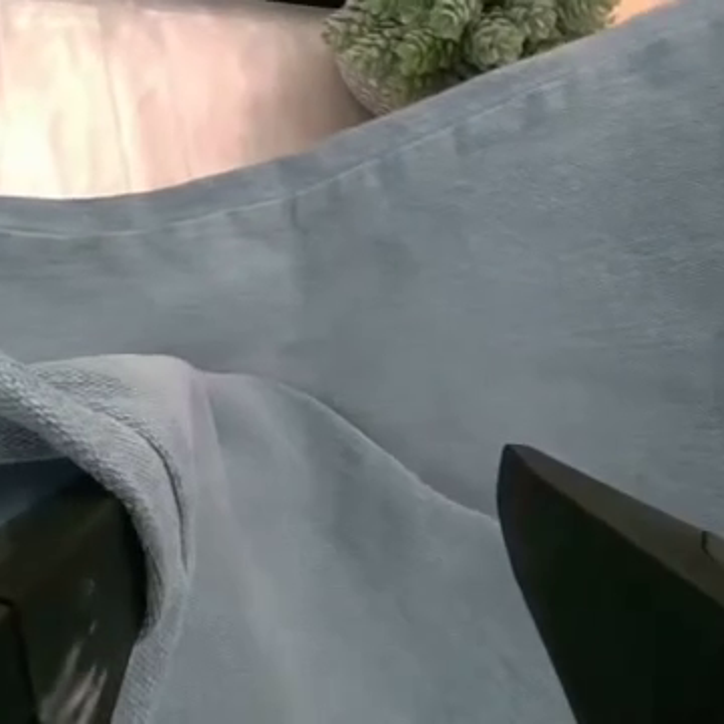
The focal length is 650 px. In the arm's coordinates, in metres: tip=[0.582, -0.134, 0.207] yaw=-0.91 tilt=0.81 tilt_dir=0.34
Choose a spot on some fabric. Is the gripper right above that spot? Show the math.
Fabric: at (576, 268)
Going straight down, the gripper lands at: (156, 575)
Offset right in the image ≈ 0.102 m
Offset up in the image ≈ 0.083 m
Image right, in the arm's axes = (cos(yaw), sin(yaw)) = (cos(-0.91), sin(-0.91)) = (0.614, -0.790)
Image up, in the arm's axes = (-sin(yaw), cos(yaw)) = (0.790, 0.614)
Move = offset right × image right + offset up × image up = 0.102 × (0.614, -0.790) + 0.083 × (0.790, 0.614) = (0.128, -0.030) m
Target = tip + move = (0.582, -0.134) + (0.128, -0.030) = (0.710, -0.164) m
Distance to move = √(0.128² + (-0.030)²) = 0.131 m
Lined up (within 0.02 m)? 0.131 ≥ 0.02, so no
